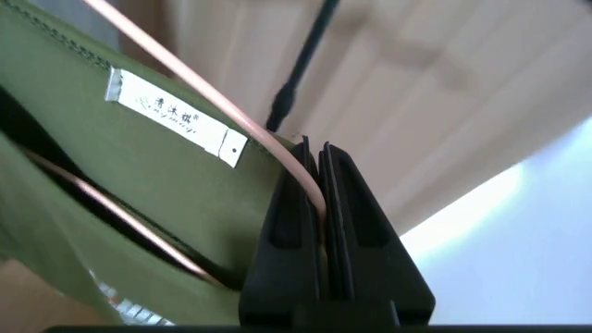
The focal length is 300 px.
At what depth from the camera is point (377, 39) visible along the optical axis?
652mm

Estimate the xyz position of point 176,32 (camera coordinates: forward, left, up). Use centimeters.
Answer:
(64.7, 25.5, 28.9)

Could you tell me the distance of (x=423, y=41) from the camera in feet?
2.15

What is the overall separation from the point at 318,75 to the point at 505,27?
404mm

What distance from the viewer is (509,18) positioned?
0.61m

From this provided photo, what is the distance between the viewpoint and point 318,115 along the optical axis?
33.29 inches

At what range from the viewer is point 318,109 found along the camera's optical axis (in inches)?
32.59

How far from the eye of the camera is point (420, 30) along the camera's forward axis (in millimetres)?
633

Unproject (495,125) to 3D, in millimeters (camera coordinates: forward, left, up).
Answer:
(793, -533, 110)

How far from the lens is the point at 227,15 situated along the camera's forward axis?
0.61m

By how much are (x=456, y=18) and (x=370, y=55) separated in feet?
0.59

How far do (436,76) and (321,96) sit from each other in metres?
0.28

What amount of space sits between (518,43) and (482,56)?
0.07 metres

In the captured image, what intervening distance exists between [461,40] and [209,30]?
546mm

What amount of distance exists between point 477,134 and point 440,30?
0.34 meters

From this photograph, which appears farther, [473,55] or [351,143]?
[351,143]

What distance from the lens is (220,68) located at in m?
0.72

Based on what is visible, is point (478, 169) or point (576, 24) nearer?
point (576, 24)

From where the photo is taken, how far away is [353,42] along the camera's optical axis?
2.150ft

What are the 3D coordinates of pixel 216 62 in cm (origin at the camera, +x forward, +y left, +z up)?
(71.0, 18.2, 24.6)
